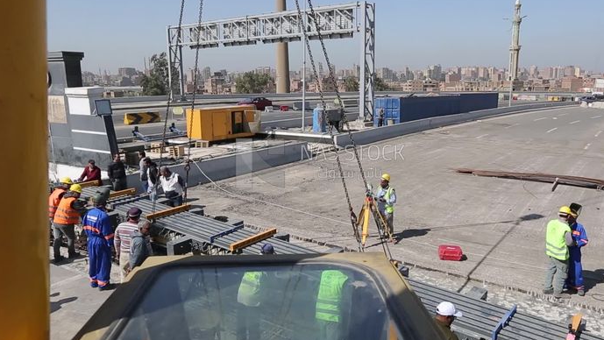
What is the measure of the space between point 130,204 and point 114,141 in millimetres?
4856

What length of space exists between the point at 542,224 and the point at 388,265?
1049 centimetres

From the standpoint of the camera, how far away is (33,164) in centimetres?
151

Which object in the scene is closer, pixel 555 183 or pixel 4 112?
pixel 4 112

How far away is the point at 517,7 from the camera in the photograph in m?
75.5

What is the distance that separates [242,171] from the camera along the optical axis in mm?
17508

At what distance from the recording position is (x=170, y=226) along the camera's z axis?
25.8 feet

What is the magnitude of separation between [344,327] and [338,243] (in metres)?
8.06

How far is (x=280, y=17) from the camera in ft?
114

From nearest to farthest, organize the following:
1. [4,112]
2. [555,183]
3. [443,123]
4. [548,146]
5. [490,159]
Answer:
1. [4,112]
2. [555,183]
3. [490,159]
4. [548,146]
5. [443,123]

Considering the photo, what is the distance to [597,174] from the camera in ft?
55.1

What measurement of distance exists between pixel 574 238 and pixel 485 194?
698 cm

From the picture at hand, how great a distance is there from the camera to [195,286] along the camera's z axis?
218 cm

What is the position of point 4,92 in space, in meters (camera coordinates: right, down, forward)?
(-0.85, -0.22, 1.38)

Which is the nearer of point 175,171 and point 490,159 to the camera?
point 175,171

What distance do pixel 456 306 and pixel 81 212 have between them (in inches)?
265

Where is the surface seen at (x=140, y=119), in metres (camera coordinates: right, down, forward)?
(-6.19, -1.94, 18.23)

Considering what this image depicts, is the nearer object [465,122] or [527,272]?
[527,272]

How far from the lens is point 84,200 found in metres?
9.74

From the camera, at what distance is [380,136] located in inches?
1033

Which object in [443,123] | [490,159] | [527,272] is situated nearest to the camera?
[527,272]

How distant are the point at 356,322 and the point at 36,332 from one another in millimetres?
1205

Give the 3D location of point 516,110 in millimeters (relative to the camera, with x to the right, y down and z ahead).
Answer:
(20988, -5782, 44856)
